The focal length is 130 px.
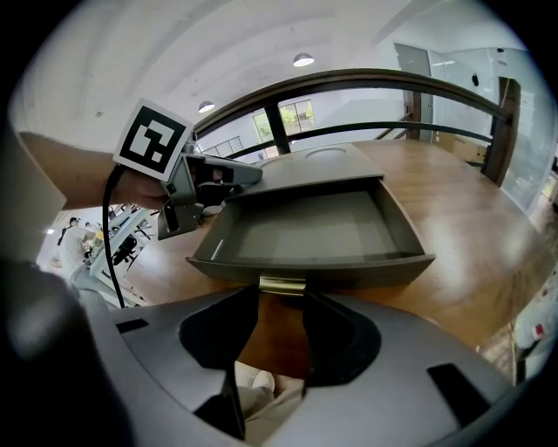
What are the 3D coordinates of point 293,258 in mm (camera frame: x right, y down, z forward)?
(15, 39, 137)

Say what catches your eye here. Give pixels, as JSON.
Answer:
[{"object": "small brass handle", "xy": [281, 285]}]

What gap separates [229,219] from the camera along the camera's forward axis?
0.710 ft

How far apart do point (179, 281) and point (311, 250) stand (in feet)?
0.736

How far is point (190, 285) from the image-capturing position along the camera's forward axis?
0.565ft

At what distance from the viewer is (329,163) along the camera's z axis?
0.652 ft

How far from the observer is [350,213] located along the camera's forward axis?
0.158 m

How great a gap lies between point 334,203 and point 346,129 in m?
0.534

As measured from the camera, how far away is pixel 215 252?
0.186 m

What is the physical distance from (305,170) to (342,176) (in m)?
0.065

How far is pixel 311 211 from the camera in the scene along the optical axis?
0.183 meters

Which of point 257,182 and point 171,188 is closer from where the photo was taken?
point 171,188

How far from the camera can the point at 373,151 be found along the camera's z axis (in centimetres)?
33.4

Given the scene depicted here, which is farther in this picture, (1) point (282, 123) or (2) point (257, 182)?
(1) point (282, 123)

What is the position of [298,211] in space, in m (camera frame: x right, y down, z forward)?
(0.029, -0.015, 0.193)

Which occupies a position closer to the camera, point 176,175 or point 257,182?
point 176,175

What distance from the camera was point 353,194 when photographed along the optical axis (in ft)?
0.605

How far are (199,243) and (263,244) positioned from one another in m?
0.168
